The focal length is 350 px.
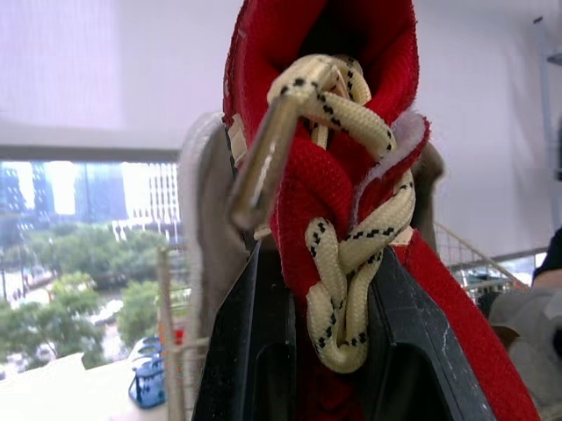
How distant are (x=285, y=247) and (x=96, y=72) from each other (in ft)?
3.086

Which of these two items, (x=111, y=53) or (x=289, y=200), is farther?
(x=111, y=53)

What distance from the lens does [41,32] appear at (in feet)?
2.567

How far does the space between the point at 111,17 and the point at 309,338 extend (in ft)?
3.273

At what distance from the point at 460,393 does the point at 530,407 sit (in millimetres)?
27

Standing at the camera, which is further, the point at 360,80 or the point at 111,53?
the point at 111,53

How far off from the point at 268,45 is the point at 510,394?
85 mm

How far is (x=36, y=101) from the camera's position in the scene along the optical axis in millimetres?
781

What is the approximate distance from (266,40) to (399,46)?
0.028m

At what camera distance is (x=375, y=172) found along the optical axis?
0.067 m

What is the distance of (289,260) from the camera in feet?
0.210

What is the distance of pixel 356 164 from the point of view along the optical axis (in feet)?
0.219

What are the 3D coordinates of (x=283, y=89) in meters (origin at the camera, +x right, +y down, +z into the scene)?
(0.000, -0.021, 0.060)

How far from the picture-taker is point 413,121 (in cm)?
7.4

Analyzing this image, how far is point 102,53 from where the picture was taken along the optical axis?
2.711 feet

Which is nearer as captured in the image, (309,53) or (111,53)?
(309,53)

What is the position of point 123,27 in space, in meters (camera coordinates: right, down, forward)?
(-0.389, -0.440, 0.839)

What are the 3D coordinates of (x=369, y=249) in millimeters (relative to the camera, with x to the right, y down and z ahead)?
(16, 8, 65)

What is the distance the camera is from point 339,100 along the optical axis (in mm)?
62

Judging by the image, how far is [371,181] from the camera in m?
0.067
